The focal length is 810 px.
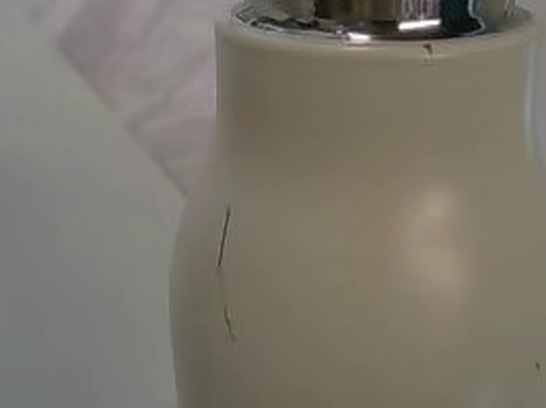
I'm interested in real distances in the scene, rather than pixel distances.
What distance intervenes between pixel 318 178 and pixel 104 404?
0.858ft

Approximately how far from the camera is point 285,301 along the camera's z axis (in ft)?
0.39

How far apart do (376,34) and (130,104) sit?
0.55 meters

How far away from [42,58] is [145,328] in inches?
9.50

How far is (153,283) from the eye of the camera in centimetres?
44.9

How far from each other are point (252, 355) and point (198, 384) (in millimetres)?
16

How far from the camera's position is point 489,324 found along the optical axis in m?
0.12

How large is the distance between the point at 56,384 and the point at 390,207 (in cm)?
25.9

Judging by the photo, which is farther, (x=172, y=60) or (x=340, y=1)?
(x=172, y=60)

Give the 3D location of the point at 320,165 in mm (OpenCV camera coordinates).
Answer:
(7, -5, 113)

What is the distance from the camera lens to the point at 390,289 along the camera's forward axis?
11.3 centimetres

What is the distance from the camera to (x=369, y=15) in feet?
0.35

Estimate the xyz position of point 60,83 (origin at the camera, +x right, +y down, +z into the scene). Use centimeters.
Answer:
(-14.1, -8.0, 55.5)

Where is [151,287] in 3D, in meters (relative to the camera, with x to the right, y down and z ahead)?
(-0.065, 0.045, 0.444)

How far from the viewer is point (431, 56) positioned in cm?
10.7

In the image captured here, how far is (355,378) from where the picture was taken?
11.7cm

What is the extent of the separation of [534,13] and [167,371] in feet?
1.07

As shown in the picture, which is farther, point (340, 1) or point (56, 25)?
point (56, 25)

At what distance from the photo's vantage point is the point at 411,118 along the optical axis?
10.9 centimetres

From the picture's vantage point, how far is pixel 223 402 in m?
0.13
